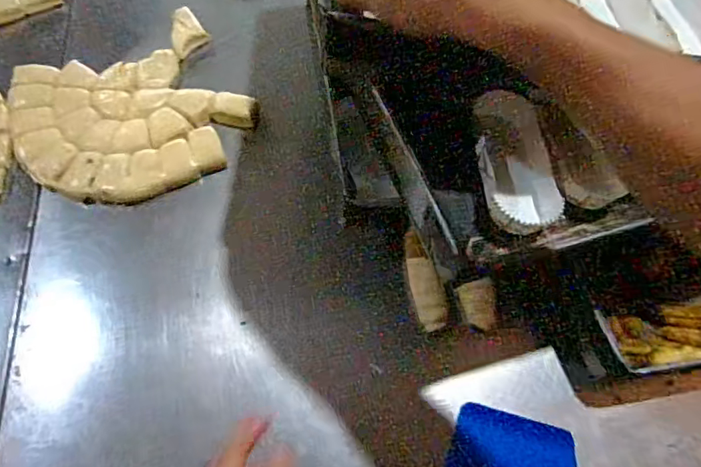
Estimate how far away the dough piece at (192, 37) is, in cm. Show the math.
Edges: (174, 11), (202, 48)
Actual size ≈ 6.8 cm
Size in the image = √((202 - 174)² + (48 - 11)²) = 46 px
Focal length ≈ 500 px
Distance = focal length · actual size / size in the image = 500 · 6.8 / 46 = 73.9 cm
